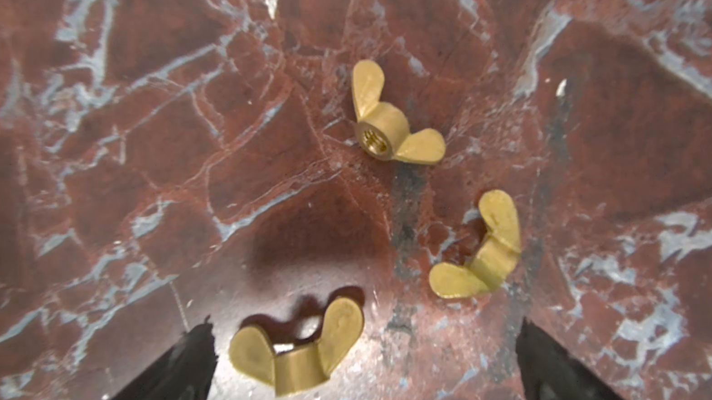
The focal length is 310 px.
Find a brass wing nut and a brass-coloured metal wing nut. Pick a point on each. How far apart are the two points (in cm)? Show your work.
Brass wing nut: pixel (387, 141), depth ≈ 9.2 cm
Brass-coloured metal wing nut: pixel (457, 282), depth ≈ 10.7 cm
Difference across the image ≈ 5.2 cm
Depth difference = 10.7 - 9.2 = 1.5 cm
Total distance = sqrt(difference across the image^2 + depth difference^2) = sqrt(5.2^2 + 1.5^2) = 5.4 cm
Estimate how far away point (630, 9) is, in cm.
10.4
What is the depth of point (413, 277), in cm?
11.4
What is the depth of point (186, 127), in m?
0.11
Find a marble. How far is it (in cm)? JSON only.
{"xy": [160, 184], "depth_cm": 10.9}
